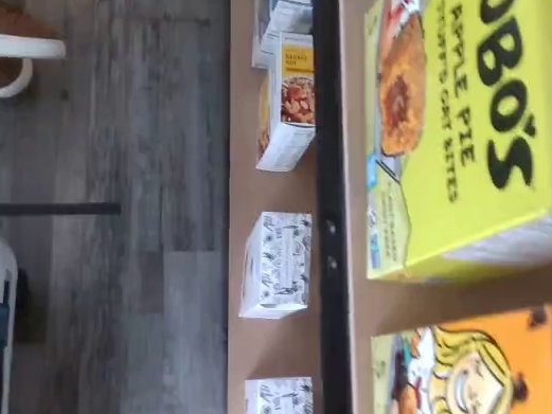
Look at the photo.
What's the range from the camera to the point at x=518, y=92, in m? Round it. Return JSON.
Answer:
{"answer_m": 0.21}
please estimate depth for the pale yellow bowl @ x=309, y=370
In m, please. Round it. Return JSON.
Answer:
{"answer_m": null}
Point to an orange box, then give the depth in m. Return JSON.
Answer:
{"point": [496, 392], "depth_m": 0.19}
